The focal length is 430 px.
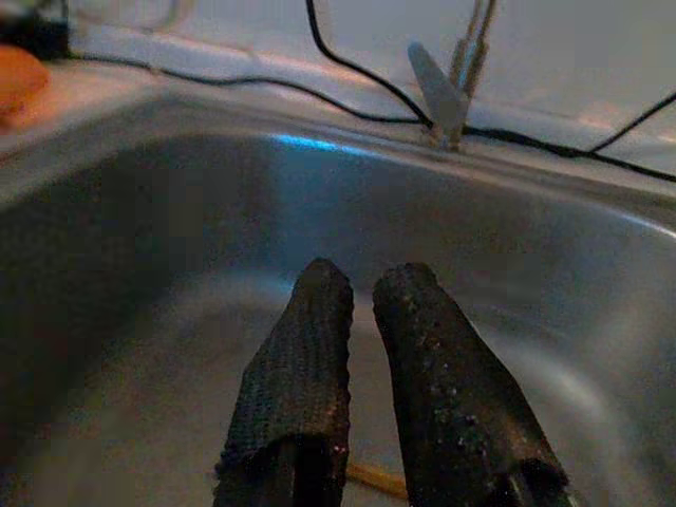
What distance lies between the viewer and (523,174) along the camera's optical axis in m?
0.360

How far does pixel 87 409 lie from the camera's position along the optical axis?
0.291 metres

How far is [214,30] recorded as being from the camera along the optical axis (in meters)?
0.418

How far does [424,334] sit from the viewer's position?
7.1 centimetres

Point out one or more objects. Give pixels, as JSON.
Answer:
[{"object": "thin yellowish stick", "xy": [374, 482]}]

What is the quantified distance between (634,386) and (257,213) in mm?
347

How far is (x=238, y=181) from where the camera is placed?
363 millimetres

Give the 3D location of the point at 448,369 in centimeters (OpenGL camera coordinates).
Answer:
(1.7, -1.8, -6.4)

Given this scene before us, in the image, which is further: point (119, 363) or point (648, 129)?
point (648, 129)

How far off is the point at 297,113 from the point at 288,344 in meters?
0.365

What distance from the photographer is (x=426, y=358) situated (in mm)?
68

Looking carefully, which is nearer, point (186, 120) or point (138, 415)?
point (138, 415)

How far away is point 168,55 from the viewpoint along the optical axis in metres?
0.431

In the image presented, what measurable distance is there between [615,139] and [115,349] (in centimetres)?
47.0

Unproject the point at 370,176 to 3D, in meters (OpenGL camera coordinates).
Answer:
(0.029, 0.062, -0.365)

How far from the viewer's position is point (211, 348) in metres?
0.364

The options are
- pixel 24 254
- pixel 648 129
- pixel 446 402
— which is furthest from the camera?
pixel 648 129

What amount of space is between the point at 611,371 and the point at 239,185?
355 millimetres
